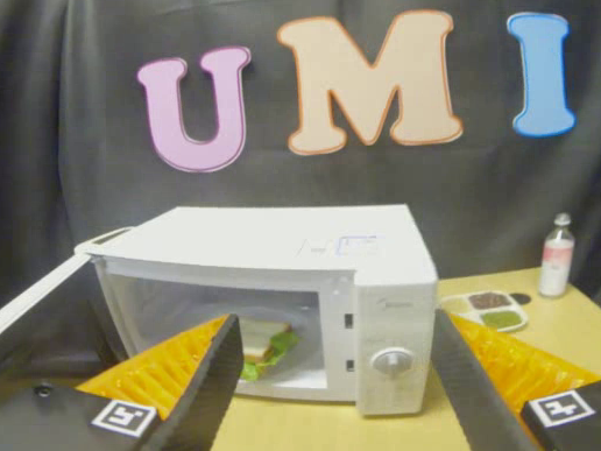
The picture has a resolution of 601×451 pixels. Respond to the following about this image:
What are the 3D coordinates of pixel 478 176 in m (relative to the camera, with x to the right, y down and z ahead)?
(0.384, -0.109, 0.733)

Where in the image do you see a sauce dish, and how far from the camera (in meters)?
(487,307), 0.654 meters

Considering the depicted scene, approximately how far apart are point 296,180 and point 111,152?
1.603 ft

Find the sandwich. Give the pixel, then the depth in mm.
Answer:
(269, 342), 530 mm

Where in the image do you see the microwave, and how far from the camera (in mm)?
[283,248], 469 mm

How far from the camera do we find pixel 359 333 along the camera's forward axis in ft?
1.286

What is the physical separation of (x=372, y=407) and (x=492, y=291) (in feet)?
1.395

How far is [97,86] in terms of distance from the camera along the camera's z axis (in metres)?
0.807

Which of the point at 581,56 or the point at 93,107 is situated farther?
the point at 93,107

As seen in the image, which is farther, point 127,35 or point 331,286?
point 127,35

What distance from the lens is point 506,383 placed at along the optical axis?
9.6 centimetres

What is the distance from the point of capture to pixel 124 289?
491 mm

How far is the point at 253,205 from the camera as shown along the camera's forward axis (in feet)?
2.705

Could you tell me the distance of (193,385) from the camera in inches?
4.15

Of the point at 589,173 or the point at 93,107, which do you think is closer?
the point at 589,173

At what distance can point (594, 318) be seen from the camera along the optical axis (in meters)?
0.541

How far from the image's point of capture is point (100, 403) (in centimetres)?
8.1

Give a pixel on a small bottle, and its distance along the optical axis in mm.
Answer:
(556, 255), 618 mm

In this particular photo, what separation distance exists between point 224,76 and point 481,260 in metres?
0.758

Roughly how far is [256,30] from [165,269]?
605 mm

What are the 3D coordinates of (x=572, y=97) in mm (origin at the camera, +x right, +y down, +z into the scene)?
(614, -299, 622)
